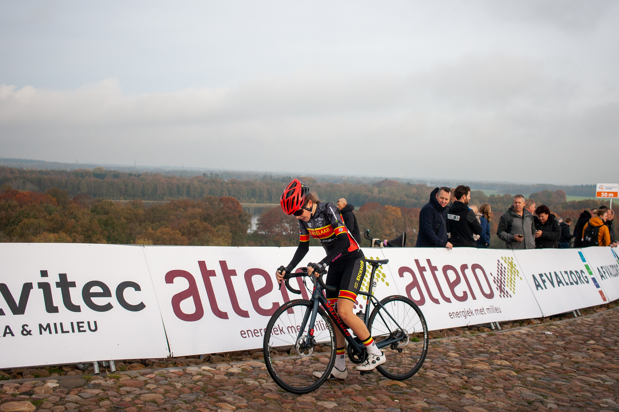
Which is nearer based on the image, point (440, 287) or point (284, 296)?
point (284, 296)

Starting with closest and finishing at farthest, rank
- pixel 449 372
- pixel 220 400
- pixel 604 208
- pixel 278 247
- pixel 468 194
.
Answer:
pixel 220 400 → pixel 449 372 → pixel 278 247 → pixel 468 194 → pixel 604 208

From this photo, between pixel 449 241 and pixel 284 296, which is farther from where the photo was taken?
pixel 449 241

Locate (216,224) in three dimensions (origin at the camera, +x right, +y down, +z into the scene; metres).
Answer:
(-15.29, 3.01, 78.20)

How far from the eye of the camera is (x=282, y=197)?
438 cm

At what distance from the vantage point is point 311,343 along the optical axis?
447 cm

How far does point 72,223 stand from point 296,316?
70601 millimetres

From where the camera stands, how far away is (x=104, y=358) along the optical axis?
4.78m

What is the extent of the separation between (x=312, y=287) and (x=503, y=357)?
105 inches

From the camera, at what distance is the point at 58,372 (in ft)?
15.2

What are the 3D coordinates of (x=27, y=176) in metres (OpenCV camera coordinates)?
(-44.67, -4.59, 75.35)

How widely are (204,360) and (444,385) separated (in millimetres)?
2654

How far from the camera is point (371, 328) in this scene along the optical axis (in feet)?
16.5

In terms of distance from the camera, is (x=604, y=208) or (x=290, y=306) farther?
(x=604, y=208)

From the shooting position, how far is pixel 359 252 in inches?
188

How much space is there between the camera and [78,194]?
7725 centimetres

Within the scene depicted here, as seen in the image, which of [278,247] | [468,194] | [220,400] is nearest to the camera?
[220,400]

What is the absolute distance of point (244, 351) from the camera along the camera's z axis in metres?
5.92

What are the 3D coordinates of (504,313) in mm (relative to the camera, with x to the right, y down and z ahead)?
(3382, 1872, 8191)

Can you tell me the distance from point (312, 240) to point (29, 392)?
3910 cm

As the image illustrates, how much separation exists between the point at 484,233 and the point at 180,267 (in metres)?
7.26

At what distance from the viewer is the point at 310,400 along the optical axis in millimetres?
4321

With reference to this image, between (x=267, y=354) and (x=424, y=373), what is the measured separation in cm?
213
